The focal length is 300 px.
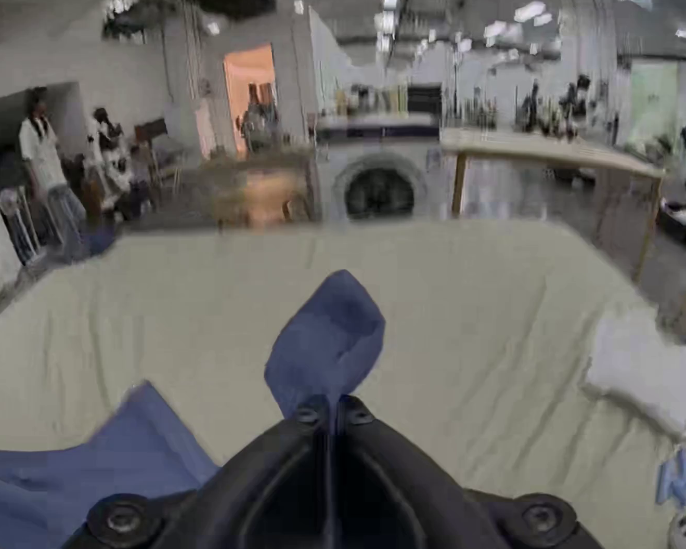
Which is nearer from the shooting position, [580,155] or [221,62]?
[580,155]

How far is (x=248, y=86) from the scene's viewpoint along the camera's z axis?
5.337m

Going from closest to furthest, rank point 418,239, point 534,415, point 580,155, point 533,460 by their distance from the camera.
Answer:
point 533,460 < point 534,415 < point 418,239 < point 580,155

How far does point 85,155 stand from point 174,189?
1856 mm

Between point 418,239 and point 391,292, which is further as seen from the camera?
point 418,239

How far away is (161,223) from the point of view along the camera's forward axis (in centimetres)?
298.9

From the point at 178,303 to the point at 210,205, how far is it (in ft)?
4.316

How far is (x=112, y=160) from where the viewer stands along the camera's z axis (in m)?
2.829

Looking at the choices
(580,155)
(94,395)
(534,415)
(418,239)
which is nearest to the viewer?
(534,415)

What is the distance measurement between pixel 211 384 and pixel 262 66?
6.658 meters

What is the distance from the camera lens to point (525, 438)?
0.315 metres

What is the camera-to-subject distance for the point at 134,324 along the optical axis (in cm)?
56.6

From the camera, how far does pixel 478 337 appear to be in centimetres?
48.3

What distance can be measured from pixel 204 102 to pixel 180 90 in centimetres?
60.6

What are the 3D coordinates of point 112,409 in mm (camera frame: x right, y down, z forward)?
(-396, 239, 374)

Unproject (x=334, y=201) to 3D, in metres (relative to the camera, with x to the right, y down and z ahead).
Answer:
(-0.041, -0.367, 1.456)

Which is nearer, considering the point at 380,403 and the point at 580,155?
the point at 380,403

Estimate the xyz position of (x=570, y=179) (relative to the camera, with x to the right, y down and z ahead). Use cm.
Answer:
(300.0, -122.1, 302.1)

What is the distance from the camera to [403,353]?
0.477 meters

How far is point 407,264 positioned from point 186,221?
2989 millimetres

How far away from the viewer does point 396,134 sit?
48.53 inches

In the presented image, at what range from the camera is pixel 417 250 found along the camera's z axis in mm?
760

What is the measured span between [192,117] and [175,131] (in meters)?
0.514
